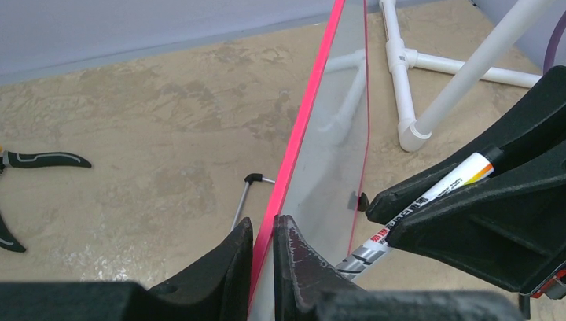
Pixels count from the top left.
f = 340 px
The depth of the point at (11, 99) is 47.9 cm.
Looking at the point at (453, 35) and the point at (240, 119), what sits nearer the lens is the point at (240, 119).
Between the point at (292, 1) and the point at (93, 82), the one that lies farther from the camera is the point at (292, 1).
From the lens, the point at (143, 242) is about 40.4 cm away.
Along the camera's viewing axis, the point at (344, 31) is 24.1 cm out.
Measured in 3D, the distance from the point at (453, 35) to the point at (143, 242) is 71.0 cm.
